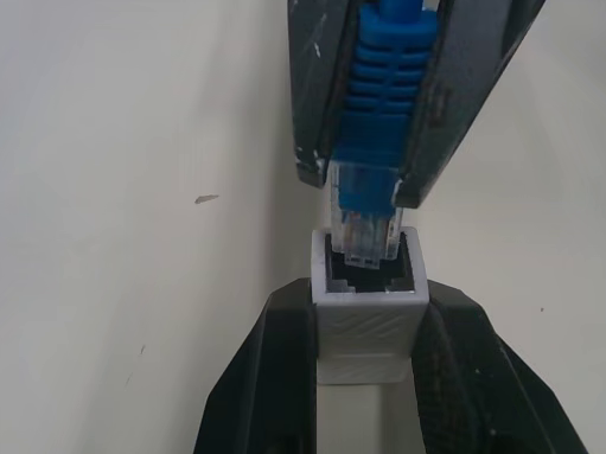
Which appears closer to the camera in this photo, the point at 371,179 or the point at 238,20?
the point at 371,179

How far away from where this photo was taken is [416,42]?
56mm

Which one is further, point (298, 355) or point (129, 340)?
point (129, 340)

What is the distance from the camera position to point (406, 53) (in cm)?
5.7

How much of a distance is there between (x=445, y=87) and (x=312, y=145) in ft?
0.06

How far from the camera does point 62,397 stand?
10.8cm

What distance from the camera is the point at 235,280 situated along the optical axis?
0.12 m

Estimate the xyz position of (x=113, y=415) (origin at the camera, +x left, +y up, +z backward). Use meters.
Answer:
(0.043, -0.043, -0.105)

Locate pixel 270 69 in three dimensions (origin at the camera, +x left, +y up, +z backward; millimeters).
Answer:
(11, 57, -172)

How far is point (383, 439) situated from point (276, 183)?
0.08 m

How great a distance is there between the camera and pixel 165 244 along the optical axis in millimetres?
131

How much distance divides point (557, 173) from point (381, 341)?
86mm

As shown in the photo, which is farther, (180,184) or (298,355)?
(180,184)

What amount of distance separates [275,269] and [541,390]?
75 mm

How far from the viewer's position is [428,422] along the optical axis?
76 mm

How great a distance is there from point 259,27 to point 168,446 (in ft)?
0.50

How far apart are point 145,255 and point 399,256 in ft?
0.25

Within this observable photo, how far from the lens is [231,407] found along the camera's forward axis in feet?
0.21

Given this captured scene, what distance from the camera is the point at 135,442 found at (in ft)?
0.33

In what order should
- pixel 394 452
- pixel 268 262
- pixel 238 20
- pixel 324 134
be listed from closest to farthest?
pixel 324 134 → pixel 394 452 → pixel 268 262 → pixel 238 20

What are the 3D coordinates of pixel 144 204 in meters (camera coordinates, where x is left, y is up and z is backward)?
(0.047, 0.007, -0.140)

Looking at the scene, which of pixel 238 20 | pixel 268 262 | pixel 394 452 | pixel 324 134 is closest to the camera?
pixel 324 134

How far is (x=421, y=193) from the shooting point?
6.6 cm
